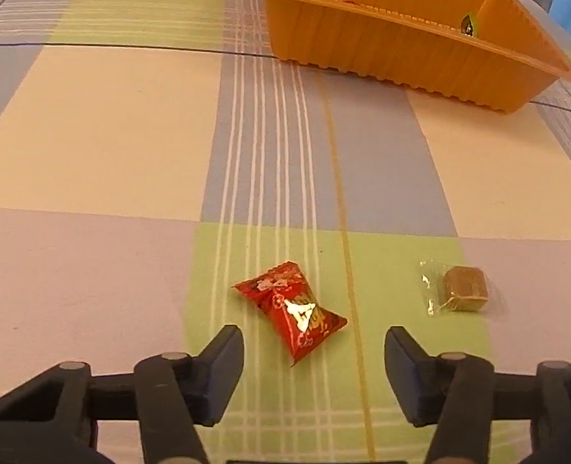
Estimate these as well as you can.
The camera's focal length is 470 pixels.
the depth at point (275, 89) (m)?
=> Point (275, 89) sits 0.322 metres from the camera.
Checking: how far is point (472, 326) from my camera right now (m)?
=> In this image, the depth of point (472, 326) is roughly 0.220 metres.
Now find how far point (482, 437) is from point (275, 89). I need it in m.
=> The direct distance between point (275, 89) and point (482, 437) works out to 0.292 metres.
